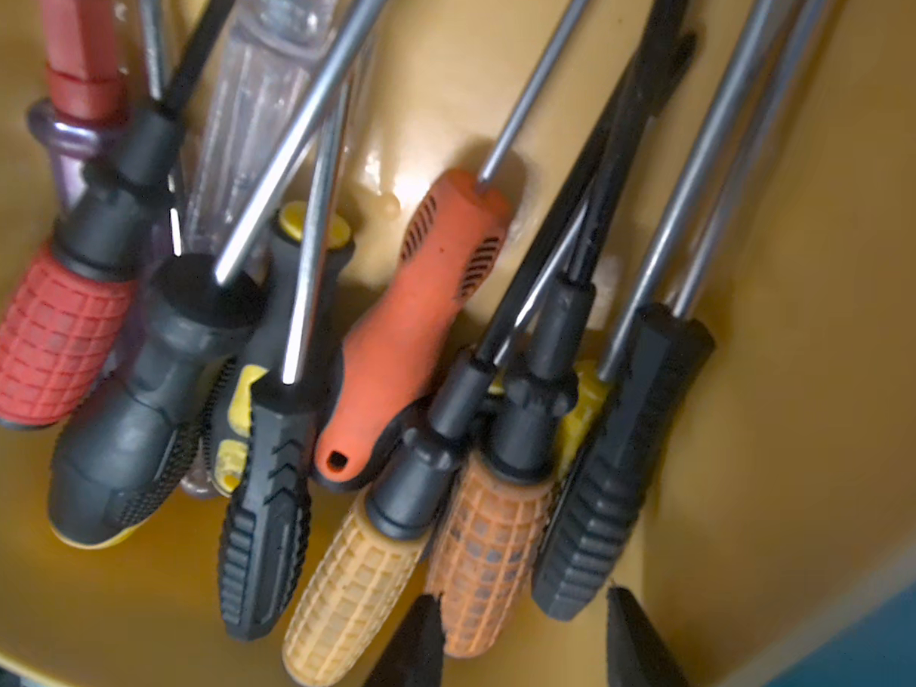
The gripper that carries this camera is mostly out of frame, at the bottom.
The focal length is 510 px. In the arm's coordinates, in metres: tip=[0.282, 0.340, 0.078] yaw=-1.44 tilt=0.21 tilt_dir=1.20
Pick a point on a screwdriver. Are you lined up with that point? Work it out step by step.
Screwdriver: at (456, 232)
Where the gripper would land: (534, 553)
Gap right in the image ≈ -0.019 m
Gap up in the image ≈ 0.066 m
Image right, in the arm's axes = (cos(yaw), sin(yaw)) = (cos(-1.44), sin(-1.44)) = (0.130, -0.991)
Image up, in the arm's axes = (-sin(yaw), cos(yaw)) = (0.991, 0.130)
Move = gap right · image right + gap up · image up = -0.019 · (0.130, -0.991) + 0.066 · (0.991, 0.130) = (0.063, 0.027) m
Target = tip + move = (0.282, 0.340) + (0.063, 0.027) = (0.345, 0.367) m
Length of the move = √(0.063² + 0.027²) = 0.069 m
Lined up (within 0.02 m)? 0.069 ≥ 0.02, so no
